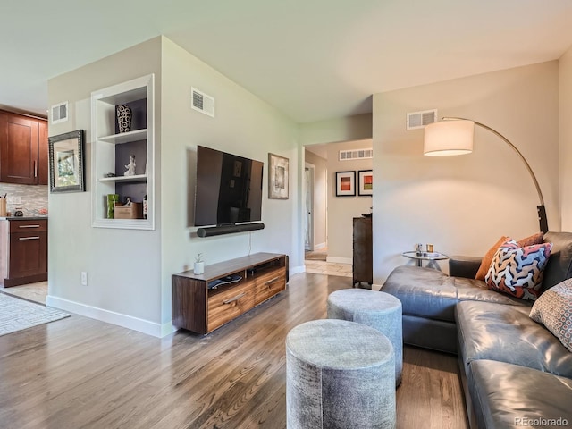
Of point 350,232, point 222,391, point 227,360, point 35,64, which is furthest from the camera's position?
point 350,232

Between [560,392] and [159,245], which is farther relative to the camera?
[159,245]

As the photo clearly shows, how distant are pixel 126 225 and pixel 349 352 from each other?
229cm

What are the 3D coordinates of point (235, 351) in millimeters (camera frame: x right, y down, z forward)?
(-388, 1054, 2225)

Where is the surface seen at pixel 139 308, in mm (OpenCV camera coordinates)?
(-1311, 846, 2598)

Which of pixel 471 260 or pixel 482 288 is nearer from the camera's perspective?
pixel 482 288

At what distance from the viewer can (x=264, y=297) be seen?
3.28m

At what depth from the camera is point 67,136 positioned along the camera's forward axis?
306 cm

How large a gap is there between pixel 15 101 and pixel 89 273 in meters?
2.98

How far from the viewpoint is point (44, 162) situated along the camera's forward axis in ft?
15.2

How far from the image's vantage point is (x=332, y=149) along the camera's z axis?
6.10 meters

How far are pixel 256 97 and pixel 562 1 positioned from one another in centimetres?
295

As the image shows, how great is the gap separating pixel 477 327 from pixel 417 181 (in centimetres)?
228

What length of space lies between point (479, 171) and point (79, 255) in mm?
4423

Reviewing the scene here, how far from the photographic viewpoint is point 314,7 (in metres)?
2.10

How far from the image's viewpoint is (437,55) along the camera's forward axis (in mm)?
2799

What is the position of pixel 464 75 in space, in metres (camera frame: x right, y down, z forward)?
(1.99, -1.55, 3.23)

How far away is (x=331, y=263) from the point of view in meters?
5.94

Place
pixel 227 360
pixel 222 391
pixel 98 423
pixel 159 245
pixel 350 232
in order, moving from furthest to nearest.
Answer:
pixel 350 232
pixel 159 245
pixel 227 360
pixel 222 391
pixel 98 423

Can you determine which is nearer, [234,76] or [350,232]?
[234,76]

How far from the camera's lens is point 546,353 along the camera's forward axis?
1282 mm

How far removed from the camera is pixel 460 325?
1.74 meters

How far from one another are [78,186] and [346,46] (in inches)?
117
